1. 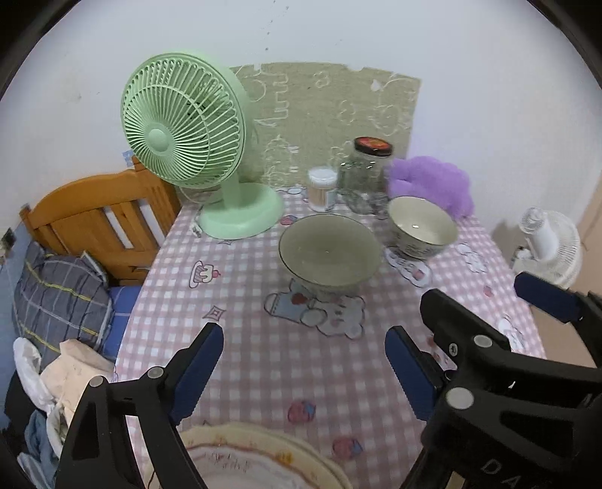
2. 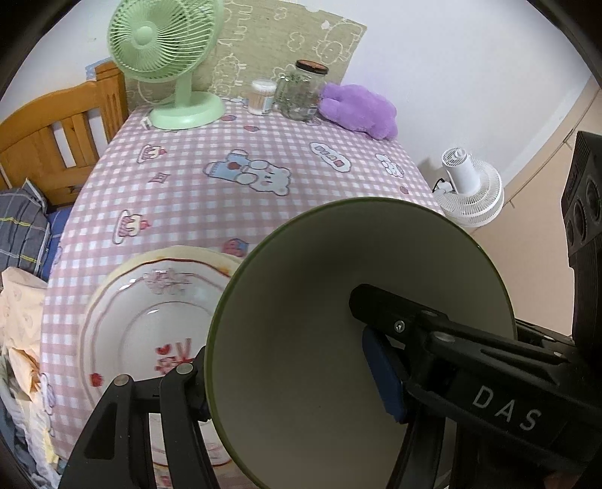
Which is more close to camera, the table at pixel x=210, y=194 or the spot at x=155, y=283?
the spot at x=155, y=283
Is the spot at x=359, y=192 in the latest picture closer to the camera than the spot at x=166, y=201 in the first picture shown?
yep
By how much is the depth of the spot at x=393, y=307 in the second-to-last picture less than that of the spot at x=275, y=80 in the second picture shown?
12.9 centimetres
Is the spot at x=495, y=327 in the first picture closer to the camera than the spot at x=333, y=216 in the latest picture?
nope
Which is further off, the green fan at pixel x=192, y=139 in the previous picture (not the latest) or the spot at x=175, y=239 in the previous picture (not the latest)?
the spot at x=175, y=239 in the previous picture (not the latest)
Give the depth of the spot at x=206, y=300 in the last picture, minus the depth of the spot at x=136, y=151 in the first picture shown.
-4.7 centimetres
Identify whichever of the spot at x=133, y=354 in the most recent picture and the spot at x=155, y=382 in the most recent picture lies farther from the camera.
the spot at x=133, y=354 in the most recent picture
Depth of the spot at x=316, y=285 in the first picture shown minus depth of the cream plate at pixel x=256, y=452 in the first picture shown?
roughly 9.9 centimetres
